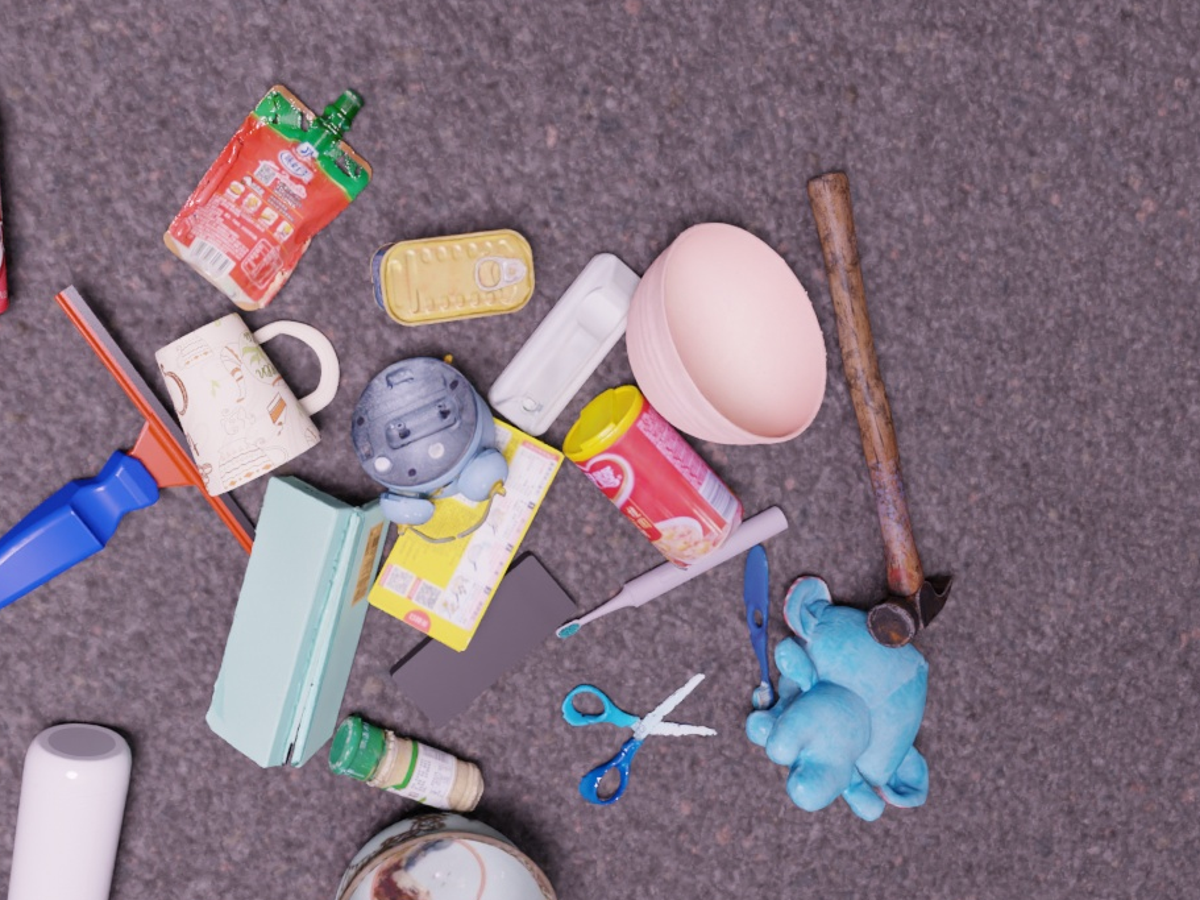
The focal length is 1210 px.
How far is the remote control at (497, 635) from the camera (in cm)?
86.9
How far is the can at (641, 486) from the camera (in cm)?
84.1
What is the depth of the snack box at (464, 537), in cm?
82.6
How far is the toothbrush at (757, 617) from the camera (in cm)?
90.6
